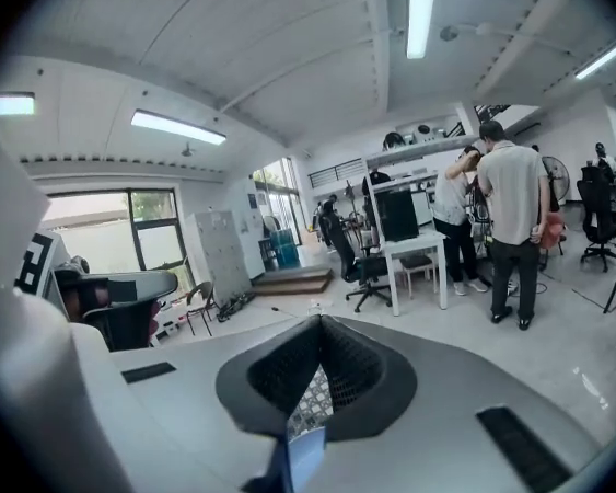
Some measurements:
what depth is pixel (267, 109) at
Approx. 6.1 feet

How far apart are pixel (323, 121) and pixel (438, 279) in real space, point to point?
Approx. 10.1 feet

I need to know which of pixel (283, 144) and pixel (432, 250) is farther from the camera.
Pixel (283, 144)

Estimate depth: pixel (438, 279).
Approx. 5.8 feet

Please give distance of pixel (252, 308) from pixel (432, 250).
Approx. 9.3 feet

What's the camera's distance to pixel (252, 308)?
Approx. 8.8 feet

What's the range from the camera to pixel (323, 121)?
Approx. 7.9 feet

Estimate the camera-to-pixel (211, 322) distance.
Approx. 7.9 feet

